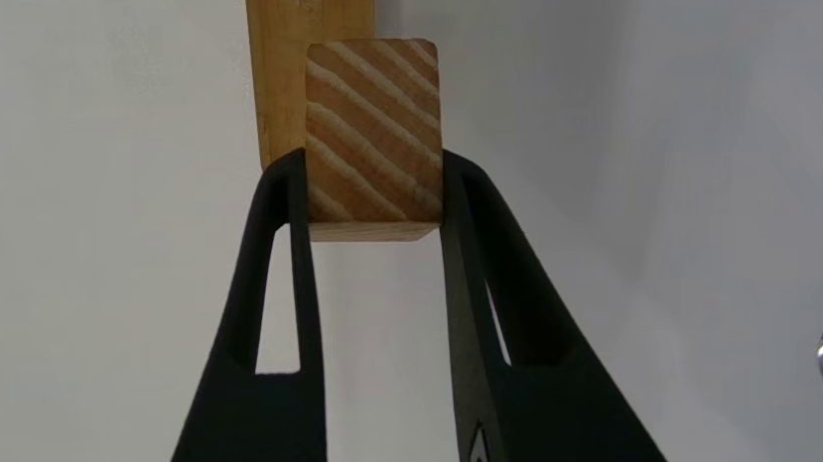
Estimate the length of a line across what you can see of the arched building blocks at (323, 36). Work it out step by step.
Real span ≈ 3.0 cm
Edges: (249, 42), (374, 32)
Apparent span = √((374 - 249)² + (42 - 32)²) = 125 px
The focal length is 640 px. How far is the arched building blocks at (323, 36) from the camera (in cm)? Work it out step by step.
Distance = focal length × real span / apparent span = 640 × 3.0 / 125 = 15.4 cm
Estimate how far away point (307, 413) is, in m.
0.075
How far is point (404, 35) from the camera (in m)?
0.191
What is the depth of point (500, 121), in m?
0.203
